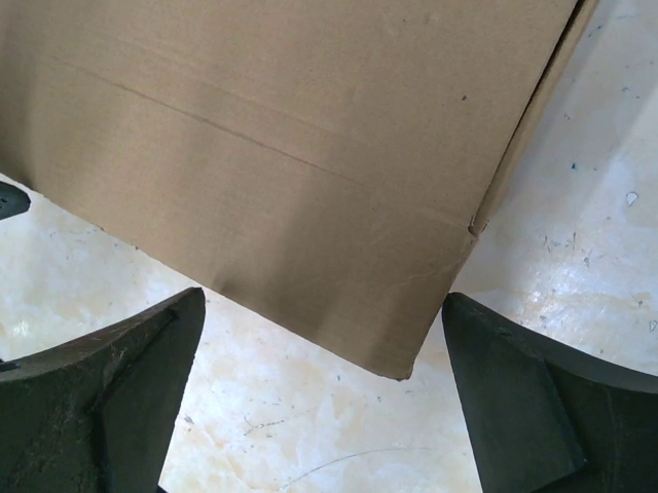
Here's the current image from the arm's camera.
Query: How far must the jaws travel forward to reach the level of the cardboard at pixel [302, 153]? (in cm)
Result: 3.6
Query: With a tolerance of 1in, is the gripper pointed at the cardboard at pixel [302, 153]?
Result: No
